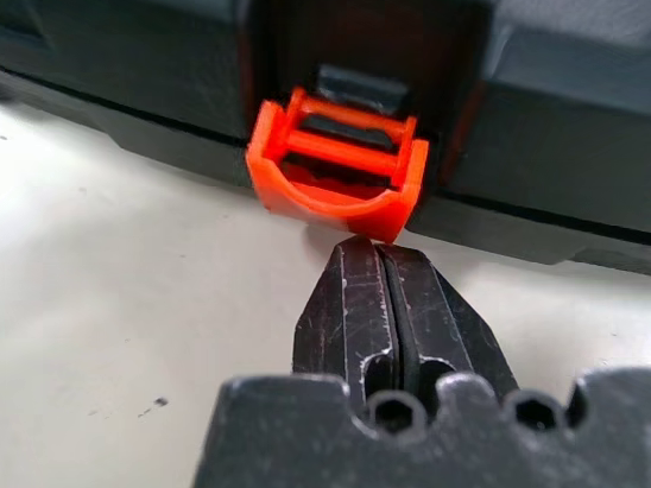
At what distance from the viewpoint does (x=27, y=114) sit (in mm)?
124

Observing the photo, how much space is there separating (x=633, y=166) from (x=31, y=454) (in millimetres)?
118

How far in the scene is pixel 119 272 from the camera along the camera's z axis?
0.109m

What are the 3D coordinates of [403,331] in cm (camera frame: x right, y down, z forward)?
(1.1, 1.2, 6.7)

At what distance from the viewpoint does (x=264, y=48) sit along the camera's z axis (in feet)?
0.226

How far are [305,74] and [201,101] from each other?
0.017m

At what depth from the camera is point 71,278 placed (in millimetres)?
108

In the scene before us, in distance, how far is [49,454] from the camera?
95 millimetres

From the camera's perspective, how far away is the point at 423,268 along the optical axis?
7.9cm

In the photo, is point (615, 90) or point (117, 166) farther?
point (117, 166)

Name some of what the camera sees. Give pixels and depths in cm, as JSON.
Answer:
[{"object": "latch", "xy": [336, 170], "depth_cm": 7.6}]

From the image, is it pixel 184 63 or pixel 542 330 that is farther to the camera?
pixel 542 330

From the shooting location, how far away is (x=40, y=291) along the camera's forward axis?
10.7 cm

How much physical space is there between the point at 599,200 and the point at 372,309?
0.133ft

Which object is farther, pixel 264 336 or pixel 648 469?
pixel 264 336

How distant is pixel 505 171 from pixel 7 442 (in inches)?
4.20

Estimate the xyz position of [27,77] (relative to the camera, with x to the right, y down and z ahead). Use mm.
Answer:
(-56, -32, 90)

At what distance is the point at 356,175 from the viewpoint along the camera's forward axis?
0.076 metres
